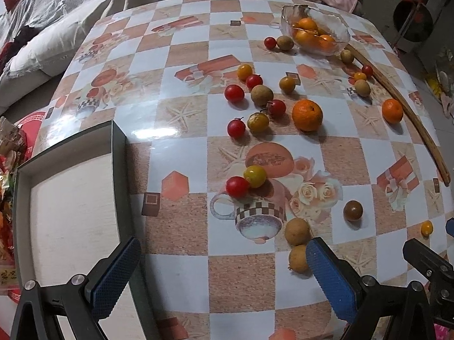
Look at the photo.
Q1. Is the width of the red cherry tomato at column 237, row 186 greater than 2 inches?
A1. No.

Q2. To be horizontally centred in the wrist-camera photo, does the brown fruit at column 297, row 234 need to move right or left?
A2. left

